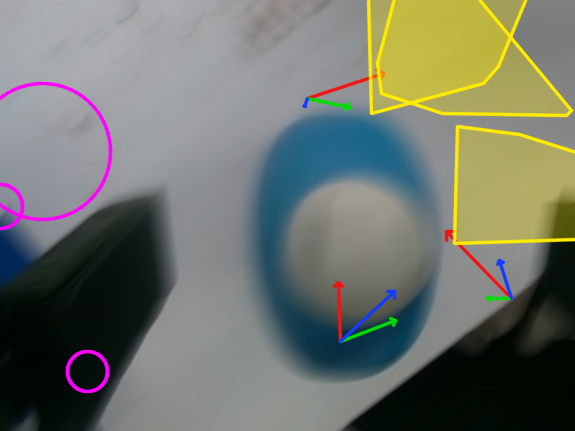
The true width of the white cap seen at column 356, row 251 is 31 millimetres.
